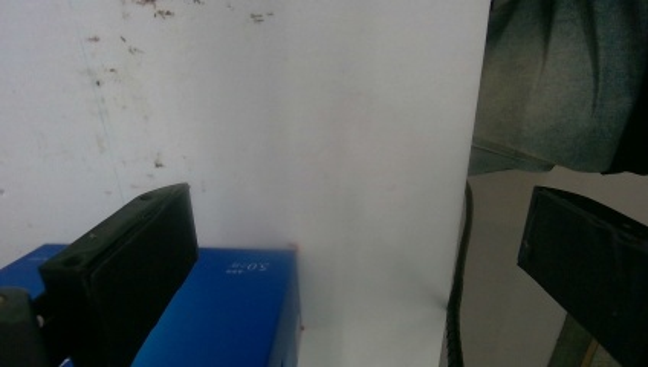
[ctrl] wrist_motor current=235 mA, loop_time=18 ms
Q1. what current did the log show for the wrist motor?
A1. the wrist motor current was 235 mA.

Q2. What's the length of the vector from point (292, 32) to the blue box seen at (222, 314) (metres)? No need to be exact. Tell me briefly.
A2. Roughly 0.20 metres in a straight line.

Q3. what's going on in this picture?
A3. a gripper with two black fingers is over the edge of a scuffed white surface with a blue box on it, and someone's clothing seems to be showing at the top right.

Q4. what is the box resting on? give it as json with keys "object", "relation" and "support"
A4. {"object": "blue box", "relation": "on", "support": "white surface"}

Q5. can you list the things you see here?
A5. there's a blue box, a white surface with dark marks, two black gripper fingers, a dark cable and some greyish-green fabric.

